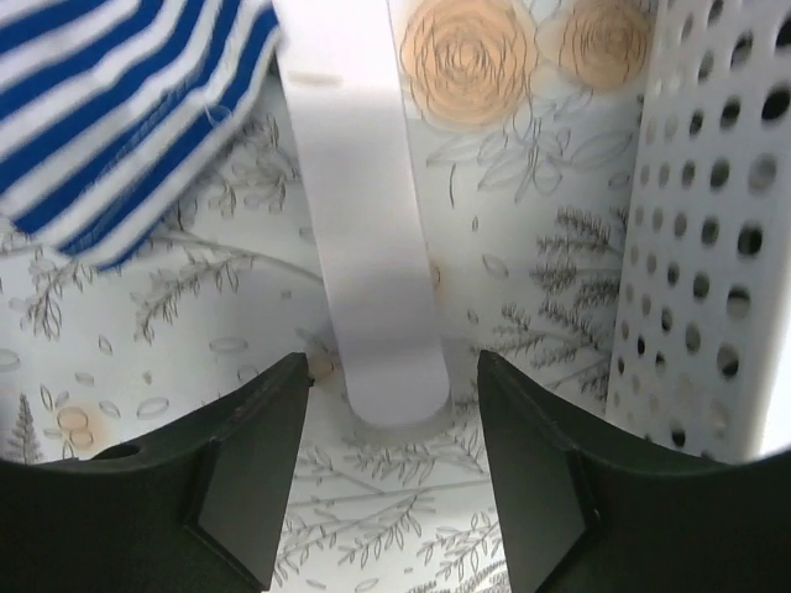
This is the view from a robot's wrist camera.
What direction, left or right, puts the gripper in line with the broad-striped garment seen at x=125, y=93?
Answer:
Left.
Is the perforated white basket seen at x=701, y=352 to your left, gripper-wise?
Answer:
No.
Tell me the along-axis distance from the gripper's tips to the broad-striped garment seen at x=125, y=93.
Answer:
2.6 cm.
